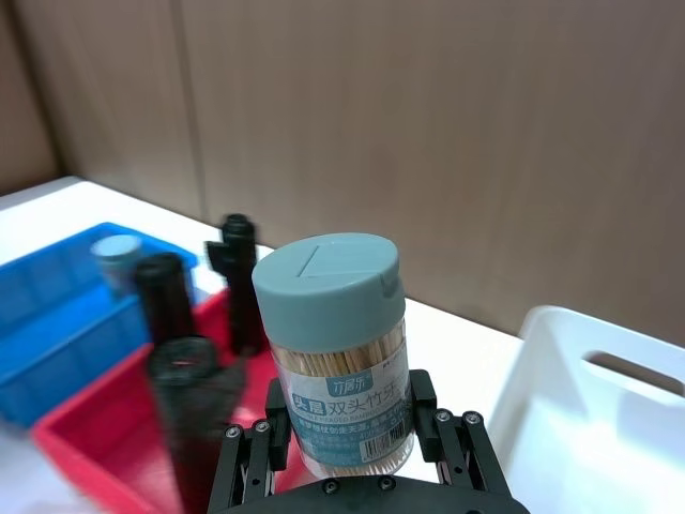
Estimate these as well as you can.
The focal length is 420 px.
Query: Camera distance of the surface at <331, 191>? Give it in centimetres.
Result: The surface at <331, 191> sits about 56.3 centimetres away.
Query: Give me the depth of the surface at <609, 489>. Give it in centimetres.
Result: The depth is 36.0 centimetres.
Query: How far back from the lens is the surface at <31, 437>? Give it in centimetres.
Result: The depth is 37.6 centimetres.
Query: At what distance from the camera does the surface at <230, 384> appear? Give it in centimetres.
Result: Roughly 25.1 centimetres from the viewpoint.
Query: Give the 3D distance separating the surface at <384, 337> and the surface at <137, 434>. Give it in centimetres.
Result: They're about 35.2 centimetres apart.
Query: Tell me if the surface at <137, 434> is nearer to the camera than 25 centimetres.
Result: no
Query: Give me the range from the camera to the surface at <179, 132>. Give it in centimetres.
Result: Estimated at 65.4 centimetres.
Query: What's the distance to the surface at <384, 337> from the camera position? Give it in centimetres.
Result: About 12.2 centimetres from the camera.
